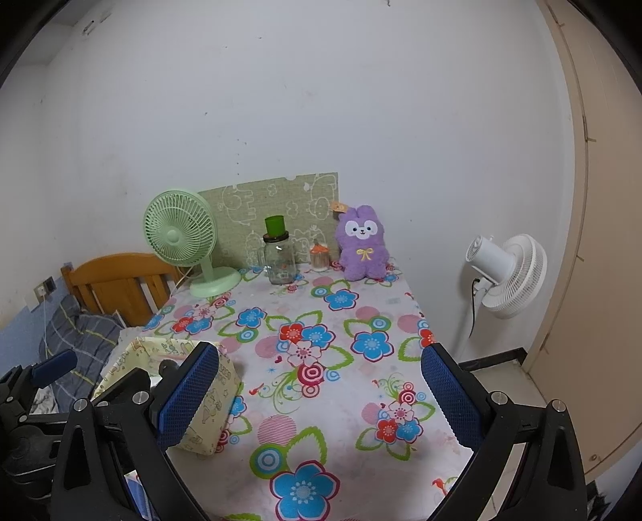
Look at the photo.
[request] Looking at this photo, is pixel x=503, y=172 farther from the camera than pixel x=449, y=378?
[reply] Yep.
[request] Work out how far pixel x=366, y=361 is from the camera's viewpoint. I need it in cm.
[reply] The depth is 41.3 cm.
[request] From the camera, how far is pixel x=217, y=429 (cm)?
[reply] Maybe 28.0 cm.
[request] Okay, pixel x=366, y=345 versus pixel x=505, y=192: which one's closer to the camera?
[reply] It's pixel x=366, y=345.
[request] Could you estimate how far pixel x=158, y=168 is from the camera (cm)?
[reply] Its depth is about 67.5 cm.
